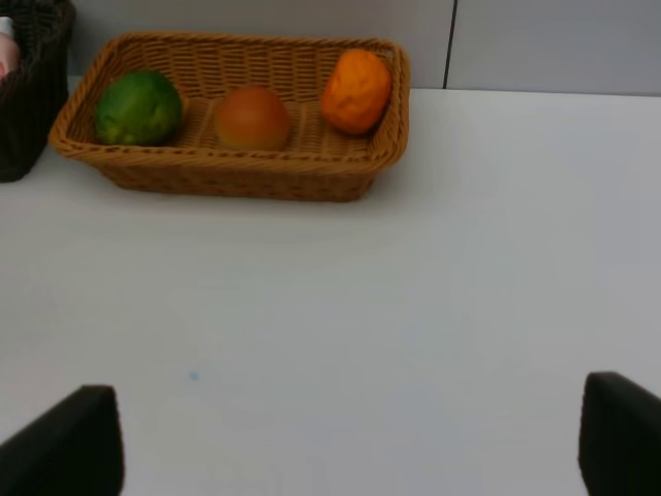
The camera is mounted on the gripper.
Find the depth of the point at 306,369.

44 centimetres

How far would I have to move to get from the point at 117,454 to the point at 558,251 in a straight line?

46 centimetres

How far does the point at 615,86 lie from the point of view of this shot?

67 centimetres

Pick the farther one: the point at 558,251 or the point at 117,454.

The point at 558,251

